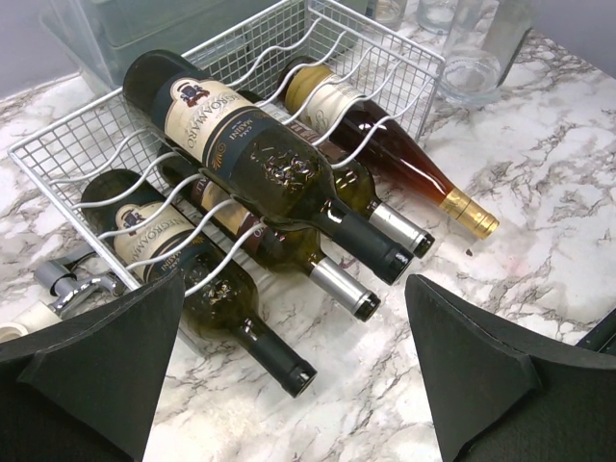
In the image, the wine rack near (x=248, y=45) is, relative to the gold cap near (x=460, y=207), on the left.
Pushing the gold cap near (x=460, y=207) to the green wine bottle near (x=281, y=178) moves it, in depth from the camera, closer
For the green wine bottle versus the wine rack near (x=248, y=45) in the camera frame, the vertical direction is down.
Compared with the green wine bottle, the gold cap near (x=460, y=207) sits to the right in the photo.
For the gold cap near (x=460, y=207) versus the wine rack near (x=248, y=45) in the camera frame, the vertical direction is down.
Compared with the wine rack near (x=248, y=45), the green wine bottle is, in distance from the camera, closer.
